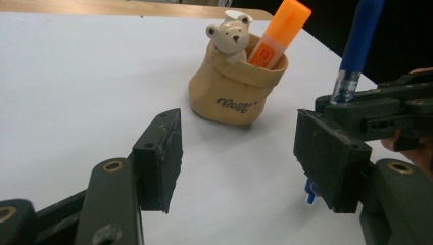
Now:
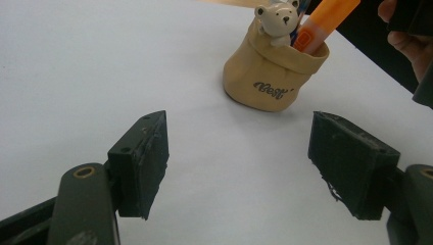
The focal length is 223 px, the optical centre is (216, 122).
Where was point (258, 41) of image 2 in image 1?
[215, 59]
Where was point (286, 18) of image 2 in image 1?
[236, 37]
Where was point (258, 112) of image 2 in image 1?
[227, 127]
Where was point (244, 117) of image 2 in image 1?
[212, 134]
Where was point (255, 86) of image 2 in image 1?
[218, 102]
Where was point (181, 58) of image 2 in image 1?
[147, 78]
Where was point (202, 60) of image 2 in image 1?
[170, 78]
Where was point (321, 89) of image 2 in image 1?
[293, 96]
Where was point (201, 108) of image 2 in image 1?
hidden
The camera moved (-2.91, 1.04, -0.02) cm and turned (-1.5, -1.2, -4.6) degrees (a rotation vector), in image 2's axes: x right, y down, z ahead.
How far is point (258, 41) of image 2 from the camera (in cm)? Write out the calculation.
Match in image 1: (215, 59)
Lens distortion: small
Corrected for the turn = (215, 59) rotated by (1.5, 1.2, 4.6) degrees = (225, 53)
Disparity in x = 225 - 258 = -33 px
Pixels from centre = 225 - 216 = 9 px
Depth = (focal length × move right - pixels from centre × move ahead) / disparity = (223 × (-2.91) - 9 × (-0.02)) / (-33) = (-648.93 - (-0.18)) / (-33) = -648.75 / (-33) = 19.7 cm
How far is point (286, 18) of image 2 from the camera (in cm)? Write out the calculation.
Match in image 1: (236, 37)
Lens distortion: small
Corrected for the turn = (236, 37) rotated by (1.5, 1.2, 4.6) degrees = (248, 32)
Disparity in x = 248 - 286 = -38 px
Pixels from centre = 248 - 216 = 32 px
Depth = (focal length × move right - pixels from centre × move ahead) / disparity = (223 × (-2.91) - 32 × (-0.02)) / (-38) = (-648.93 - (-0.64)) / (-38) = -648.29 / (-38) = 17.1 cm
